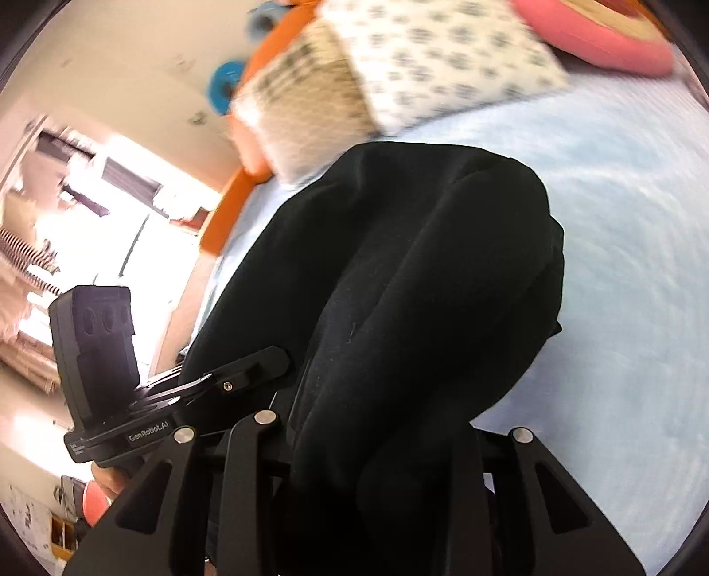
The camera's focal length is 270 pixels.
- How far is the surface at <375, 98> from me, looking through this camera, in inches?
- 17.0 in
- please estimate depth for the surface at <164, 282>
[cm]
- 231.9 cm
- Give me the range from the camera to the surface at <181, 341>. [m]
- 2.279 m
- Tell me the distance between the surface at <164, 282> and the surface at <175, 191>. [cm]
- 146.5 cm
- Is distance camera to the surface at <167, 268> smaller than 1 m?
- no
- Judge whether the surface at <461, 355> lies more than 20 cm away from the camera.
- no
